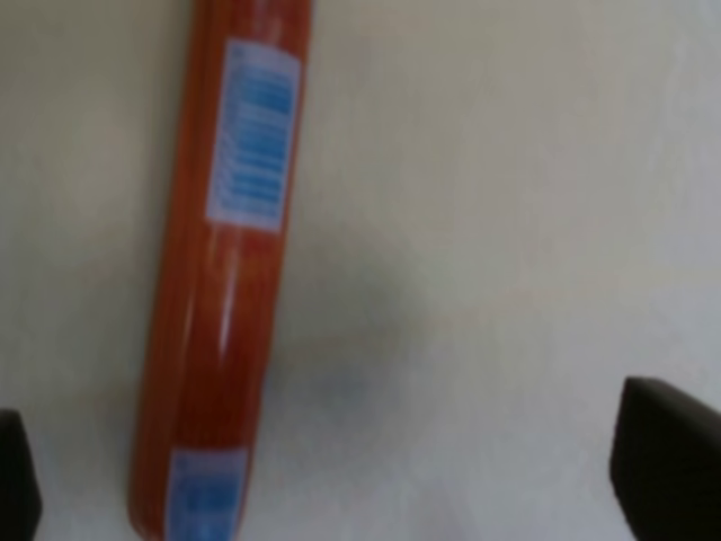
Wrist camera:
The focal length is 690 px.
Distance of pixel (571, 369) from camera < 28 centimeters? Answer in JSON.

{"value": true}

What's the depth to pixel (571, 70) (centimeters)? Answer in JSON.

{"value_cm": 17.1}

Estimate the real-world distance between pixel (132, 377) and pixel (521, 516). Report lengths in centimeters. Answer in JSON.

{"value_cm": 10.2}

